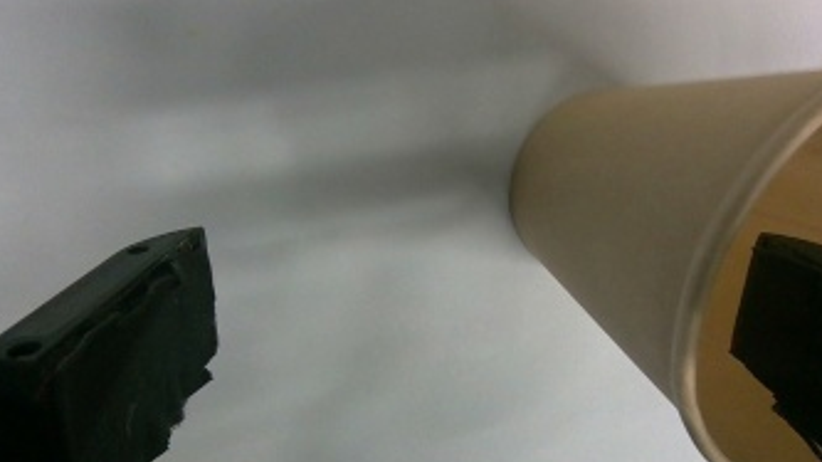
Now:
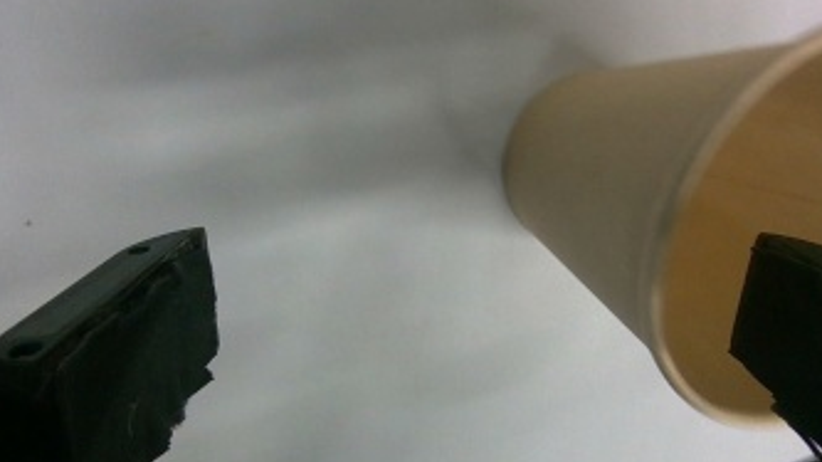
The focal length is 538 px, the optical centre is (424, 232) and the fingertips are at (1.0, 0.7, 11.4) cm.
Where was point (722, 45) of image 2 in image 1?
[747, 68]
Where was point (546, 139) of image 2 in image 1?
[560, 166]
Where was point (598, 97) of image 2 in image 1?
[620, 122]
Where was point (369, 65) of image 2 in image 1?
[373, 80]
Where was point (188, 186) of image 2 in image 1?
[182, 206]
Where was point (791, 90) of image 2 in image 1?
out of view
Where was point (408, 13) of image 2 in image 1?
[416, 23]
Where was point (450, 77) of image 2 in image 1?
[457, 95]
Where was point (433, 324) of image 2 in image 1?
[433, 354]
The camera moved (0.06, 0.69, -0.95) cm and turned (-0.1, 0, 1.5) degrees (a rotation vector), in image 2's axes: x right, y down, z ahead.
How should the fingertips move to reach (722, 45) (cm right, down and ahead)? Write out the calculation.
In image 1: (747, 68)
Lens distortion: small
Corrected for the turn = (747, 68) rotated by (0.1, 0, -1.5) degrees = (743, 59)
Parallax in x = 743 - 722 = 21 px
Pixels from centre = 743 - 424 = 319 px
Depth = (focal length * move right - pixels from centre * move ahead) / parallax = (538 * 0.06 - 319 * (-0.95)) / 21 = (32.28 - (-303.05)) / 21 = 335.33 / 21 = 16.0 cm
Right of the camera = (x - centre x) * depth / focal length = (722 - 424) * 16.0 / 538 = 8.9 cm
Down from the camera = (y - centre y) * depth / focal length = (45 - 232) * 16.0 / 538 = -5.6 cm
Offset = (right, down, depth) - fingertips = (8.9, -5.6, 16.0) - (1.0, 0.7, 11.4) = (7.9, -6.3, 4.6) cm
Between the fingers? no
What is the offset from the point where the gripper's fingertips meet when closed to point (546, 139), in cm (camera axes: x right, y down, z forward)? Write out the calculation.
In image 1: (560, 166)
Lens distortion: small
Corrected for the turn = (560, 166) rotated by (0.1, 0, -1.5) degrees = (558, 162)
Parallax in y = 162 - 139 = 23 px
Pixels from centre = 162 - 232 = -70 px
Depth = (focal length * move down - pixels from centre * move ahead) / parallax = (538 * 0.69 - (-70) * (-0.95)) / 23 = (371.22 - 66.5) / 23 = 304.72 / 23 = 13.2 cm
Right of the camera = (x - centre x) * depth / focal length = (546 - 424) * 13.2 / 538 = 3.0 cm
Down from the camera = (y - centre y) * depth / focal length = (139 - 232) * 13.2 / 538 = -2.3 cm
Offset = (right, down, depth) - fingertips = (3.0, -2.3, 13.2) - (1.0, 0.7, 11.4) = (2.0, -3.0, 1.8) cm
Between the fingers? no
